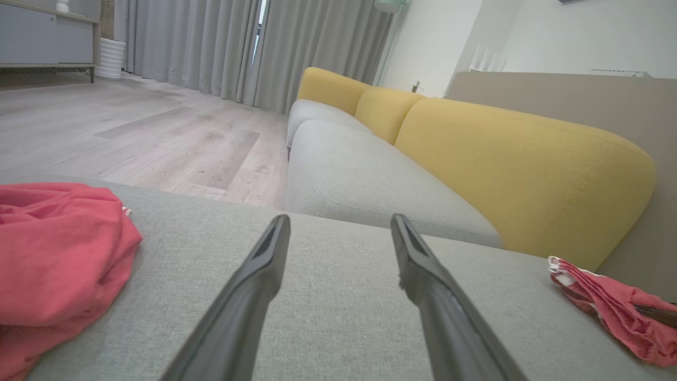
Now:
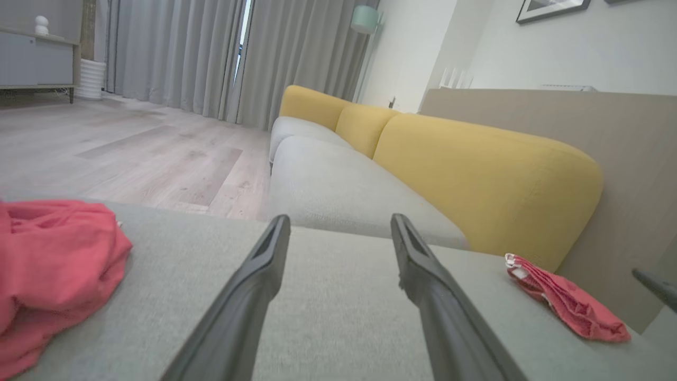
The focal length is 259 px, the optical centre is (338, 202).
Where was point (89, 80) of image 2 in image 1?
[109, 59]
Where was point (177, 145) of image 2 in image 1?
[195, 127]
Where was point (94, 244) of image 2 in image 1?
[94, 239]
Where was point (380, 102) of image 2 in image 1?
[402, 86]
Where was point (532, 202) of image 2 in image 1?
[577, 199]
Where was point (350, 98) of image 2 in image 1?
[370, 81]
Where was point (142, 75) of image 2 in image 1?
[161, 55]
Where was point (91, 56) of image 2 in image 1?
[110, 35]
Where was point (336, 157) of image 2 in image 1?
[358, 143]
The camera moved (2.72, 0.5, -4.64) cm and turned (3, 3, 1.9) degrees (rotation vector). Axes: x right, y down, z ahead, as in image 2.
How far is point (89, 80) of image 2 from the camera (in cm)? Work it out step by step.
In image 1: (109, 59)
Lens distortion: too large to triangulate
Depth by eye ≈ 223.2 cm
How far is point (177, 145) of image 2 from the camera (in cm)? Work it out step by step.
In image 1: (195, 127)
Lens distortion: small
With the camera's turn undone = (195, 127) rotated by (-3, -3, -1.9) degrees = (177, 144)
Shift in y = 144 - 145 = -1 px, too small to triangulate
Depth by eye ≈ 183.7 cm
